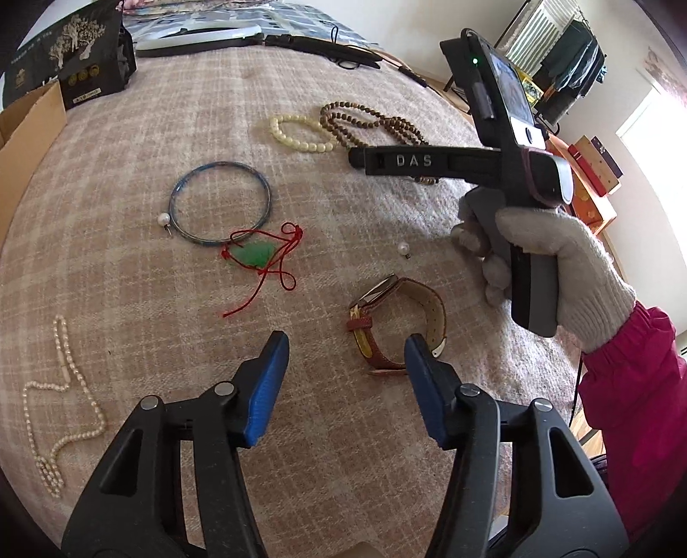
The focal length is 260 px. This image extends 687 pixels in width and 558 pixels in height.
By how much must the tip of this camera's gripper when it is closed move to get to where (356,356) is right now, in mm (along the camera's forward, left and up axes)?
(11, -7, -13)

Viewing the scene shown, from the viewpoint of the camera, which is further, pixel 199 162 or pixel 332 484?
pixel 199 162

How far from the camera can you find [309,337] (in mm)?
138

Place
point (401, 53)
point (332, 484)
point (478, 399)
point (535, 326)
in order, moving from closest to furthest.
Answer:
1. point (478, 399)
2. point (332, 484)
3. point (535, 326)
4. point (401, 53)

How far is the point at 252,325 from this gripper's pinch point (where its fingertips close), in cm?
4.8

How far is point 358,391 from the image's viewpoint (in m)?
0.133

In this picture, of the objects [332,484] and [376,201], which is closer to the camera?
[332,484]

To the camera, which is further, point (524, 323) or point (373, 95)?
point (373, 95)

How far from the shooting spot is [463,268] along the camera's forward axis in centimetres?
20.1

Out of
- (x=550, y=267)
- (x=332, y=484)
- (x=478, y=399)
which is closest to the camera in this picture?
(x=478, y=399)

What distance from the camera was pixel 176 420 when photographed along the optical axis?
2.35 inches

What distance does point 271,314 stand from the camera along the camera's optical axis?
5.40 inches

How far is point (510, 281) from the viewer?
6.88 inches

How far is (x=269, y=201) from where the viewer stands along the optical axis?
168 millimetres

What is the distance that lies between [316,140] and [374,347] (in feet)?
0.592

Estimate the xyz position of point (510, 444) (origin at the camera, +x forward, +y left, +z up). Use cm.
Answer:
(13.9, -12.7, -13.2)

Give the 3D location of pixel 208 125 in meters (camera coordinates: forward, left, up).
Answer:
(0.187, 0.121, 0.130)

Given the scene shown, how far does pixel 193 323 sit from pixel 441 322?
0.464ft

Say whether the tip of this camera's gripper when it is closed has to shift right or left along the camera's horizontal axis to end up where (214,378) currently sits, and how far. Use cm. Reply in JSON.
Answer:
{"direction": "left", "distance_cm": 6.4}

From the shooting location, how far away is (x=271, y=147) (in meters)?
0.194

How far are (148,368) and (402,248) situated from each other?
17.8cm

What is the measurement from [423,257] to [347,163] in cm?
10.0

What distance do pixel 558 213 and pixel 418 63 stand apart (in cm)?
210.0

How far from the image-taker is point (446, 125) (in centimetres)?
32.7

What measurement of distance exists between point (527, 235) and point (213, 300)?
0.183 metres

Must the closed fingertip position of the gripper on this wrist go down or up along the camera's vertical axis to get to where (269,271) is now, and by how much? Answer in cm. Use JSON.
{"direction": "up", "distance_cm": 3.5}

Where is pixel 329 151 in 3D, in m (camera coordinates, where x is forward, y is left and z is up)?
(0.212, 0.013, 0.102)
